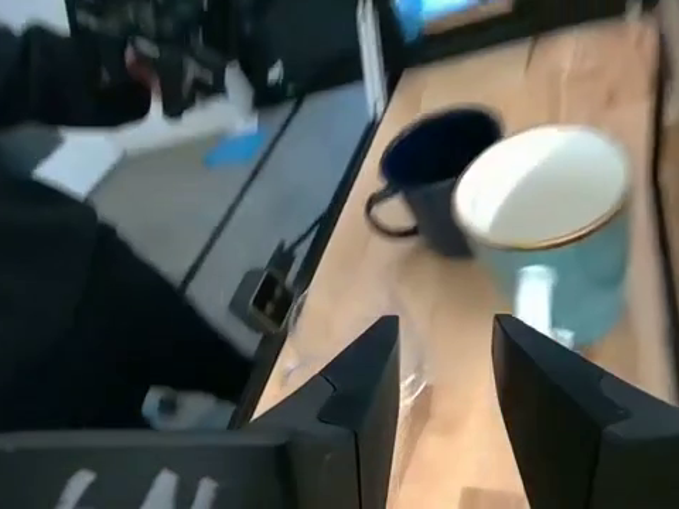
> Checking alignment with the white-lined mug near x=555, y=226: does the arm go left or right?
Right.
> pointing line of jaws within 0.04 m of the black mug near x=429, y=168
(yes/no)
Yes.
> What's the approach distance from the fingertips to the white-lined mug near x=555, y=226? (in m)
0.12 m.
